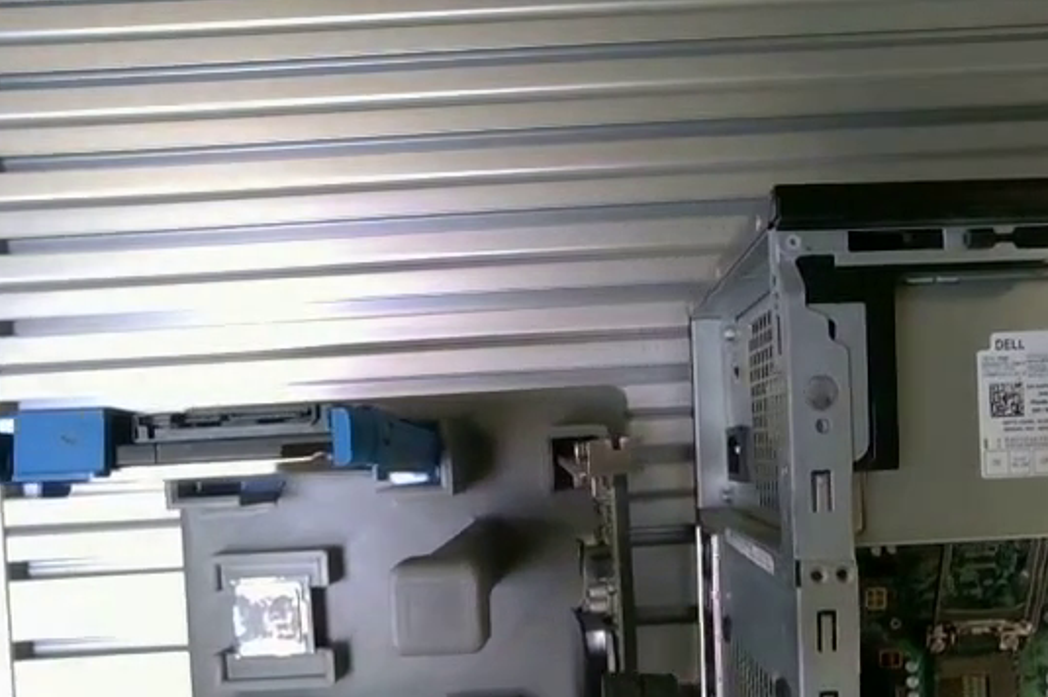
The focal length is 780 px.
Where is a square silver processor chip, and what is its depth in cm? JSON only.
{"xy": [275, 625], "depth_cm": 35.9}
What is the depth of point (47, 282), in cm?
37.7
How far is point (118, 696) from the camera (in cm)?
37.8
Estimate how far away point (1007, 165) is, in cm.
37.8
